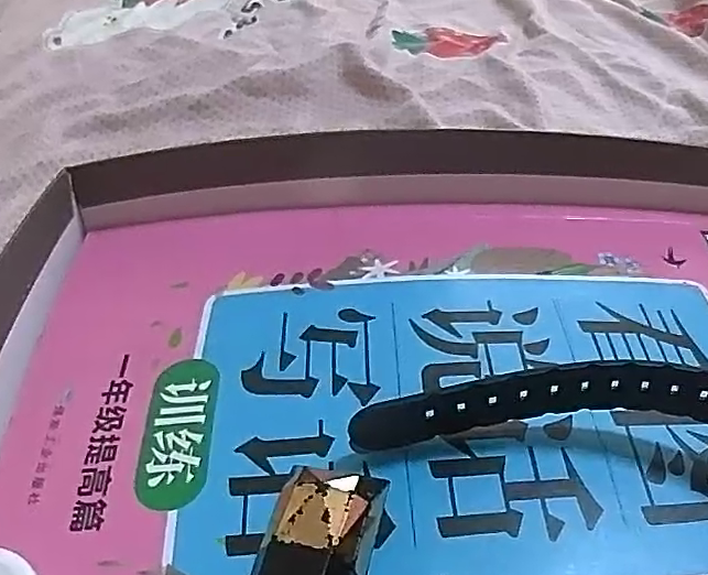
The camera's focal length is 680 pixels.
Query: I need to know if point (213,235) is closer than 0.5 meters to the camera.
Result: yep
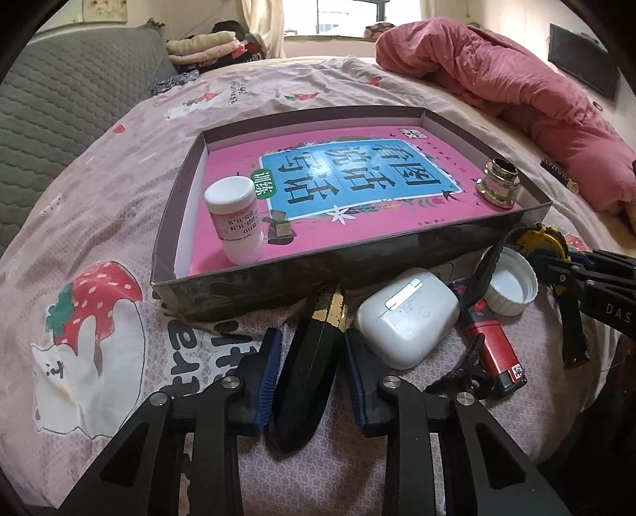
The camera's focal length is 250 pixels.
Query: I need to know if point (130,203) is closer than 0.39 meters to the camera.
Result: yep
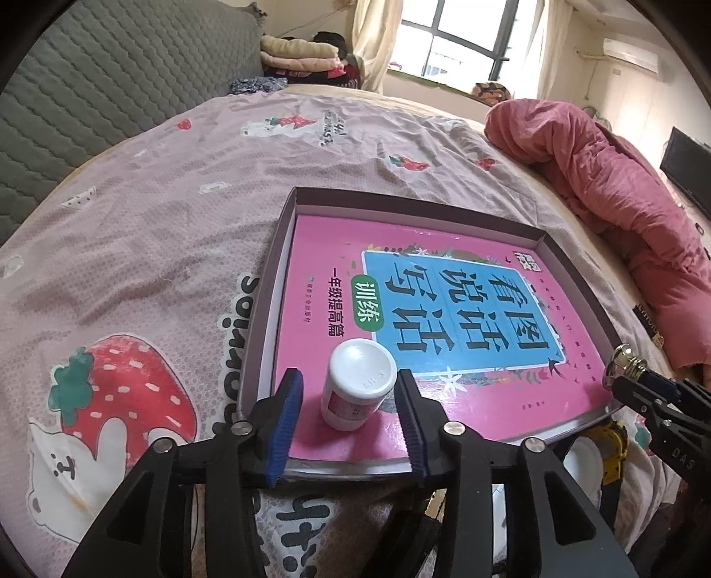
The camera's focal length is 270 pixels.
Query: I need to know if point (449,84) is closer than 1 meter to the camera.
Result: nope
